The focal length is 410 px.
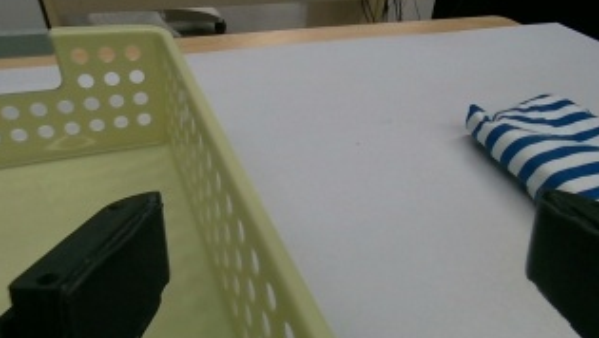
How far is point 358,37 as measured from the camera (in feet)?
1.859

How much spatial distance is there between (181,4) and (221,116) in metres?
1.216

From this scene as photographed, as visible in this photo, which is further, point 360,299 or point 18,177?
point 18,177

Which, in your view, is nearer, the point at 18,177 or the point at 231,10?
the point at 18,177

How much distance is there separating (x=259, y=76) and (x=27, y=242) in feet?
0.810

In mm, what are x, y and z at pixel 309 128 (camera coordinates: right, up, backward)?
(8, 33, -337)

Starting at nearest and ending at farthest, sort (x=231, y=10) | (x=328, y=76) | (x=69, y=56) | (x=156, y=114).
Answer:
(x=69, y=56) → (x=156, y=114) → (x=328, y=76) → (x=231, y=10)

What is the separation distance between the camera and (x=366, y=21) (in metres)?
1.730

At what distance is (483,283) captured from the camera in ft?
0.743

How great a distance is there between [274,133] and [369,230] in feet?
0.384

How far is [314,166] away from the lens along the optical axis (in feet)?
0.978

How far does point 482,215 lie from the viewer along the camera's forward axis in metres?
0.271

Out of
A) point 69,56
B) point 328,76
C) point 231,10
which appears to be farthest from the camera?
point 231,10

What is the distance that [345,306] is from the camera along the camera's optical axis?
0.208 metres

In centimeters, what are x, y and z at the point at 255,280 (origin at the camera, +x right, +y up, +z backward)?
(-1.5, -3.9, -14.4)

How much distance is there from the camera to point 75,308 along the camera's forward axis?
0.060 meters

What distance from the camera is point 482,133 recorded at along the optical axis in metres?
0.318

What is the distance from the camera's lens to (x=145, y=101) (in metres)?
0.278

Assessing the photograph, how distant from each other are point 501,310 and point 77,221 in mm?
239

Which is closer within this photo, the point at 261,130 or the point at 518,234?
the point at 518,234

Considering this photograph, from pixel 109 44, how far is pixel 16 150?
0.091 metres

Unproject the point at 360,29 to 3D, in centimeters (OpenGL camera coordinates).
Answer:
(8.6, 19.7, -59.0)

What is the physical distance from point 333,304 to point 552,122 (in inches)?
9.93
